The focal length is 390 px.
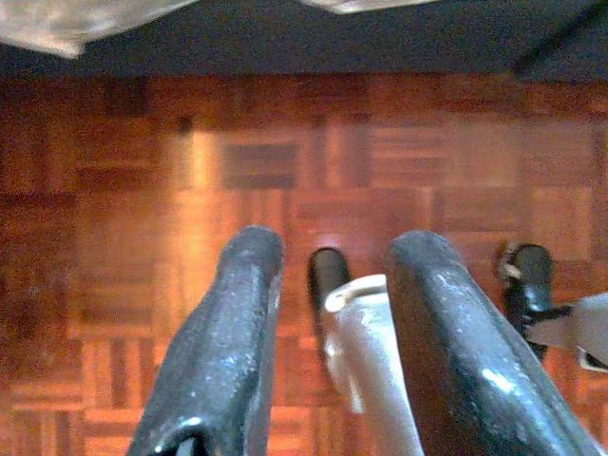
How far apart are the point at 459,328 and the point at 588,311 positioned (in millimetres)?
526

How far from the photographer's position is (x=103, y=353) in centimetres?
68.7

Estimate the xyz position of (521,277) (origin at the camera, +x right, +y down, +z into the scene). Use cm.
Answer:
(35.9, 8.3, 62.6)

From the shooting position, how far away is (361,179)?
2.204 ft

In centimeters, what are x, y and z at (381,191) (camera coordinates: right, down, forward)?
(13.5, -6.4, 67.1)

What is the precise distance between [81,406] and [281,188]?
539 millimetres

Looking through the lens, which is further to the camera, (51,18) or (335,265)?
(335,265)

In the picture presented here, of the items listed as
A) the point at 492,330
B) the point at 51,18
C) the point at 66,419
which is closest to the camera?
the point at 492,330

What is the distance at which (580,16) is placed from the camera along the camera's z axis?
0.440 metres

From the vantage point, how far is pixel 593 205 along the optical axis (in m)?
0.652

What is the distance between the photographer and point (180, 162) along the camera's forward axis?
2.226 ft

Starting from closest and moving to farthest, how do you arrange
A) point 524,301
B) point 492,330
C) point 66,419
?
point 492,330 → point 524,301 → point 66,419

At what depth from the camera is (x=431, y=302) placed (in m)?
0.070

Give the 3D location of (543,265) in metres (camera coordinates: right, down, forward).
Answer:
(0.398, 0.062, 0.627)

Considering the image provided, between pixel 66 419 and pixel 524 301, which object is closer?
pixel 524 301

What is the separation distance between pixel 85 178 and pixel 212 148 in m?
0.240

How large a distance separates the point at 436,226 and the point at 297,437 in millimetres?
451

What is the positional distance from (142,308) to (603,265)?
812mm

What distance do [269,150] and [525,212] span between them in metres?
0.463

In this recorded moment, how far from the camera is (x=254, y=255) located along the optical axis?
8.1cm

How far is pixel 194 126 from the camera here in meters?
0.674

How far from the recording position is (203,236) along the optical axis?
67.4cm

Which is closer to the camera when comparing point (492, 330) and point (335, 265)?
point (492, 330)
